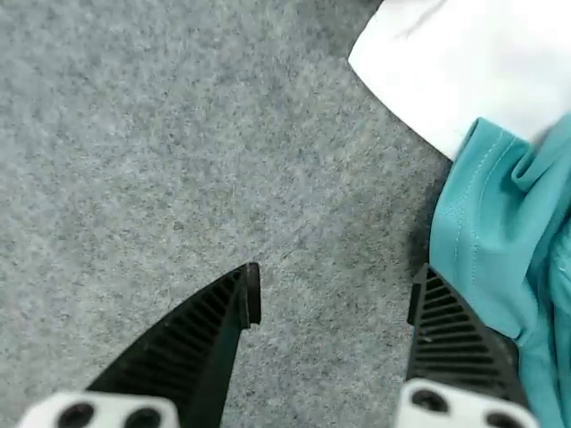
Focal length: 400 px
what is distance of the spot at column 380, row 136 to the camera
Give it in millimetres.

172

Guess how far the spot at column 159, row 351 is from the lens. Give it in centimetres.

9.1

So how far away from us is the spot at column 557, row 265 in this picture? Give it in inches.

6.7

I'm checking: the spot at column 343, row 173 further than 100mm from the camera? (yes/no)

yes

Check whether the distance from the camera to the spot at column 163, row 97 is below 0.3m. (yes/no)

yes

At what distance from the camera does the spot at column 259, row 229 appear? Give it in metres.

0.184

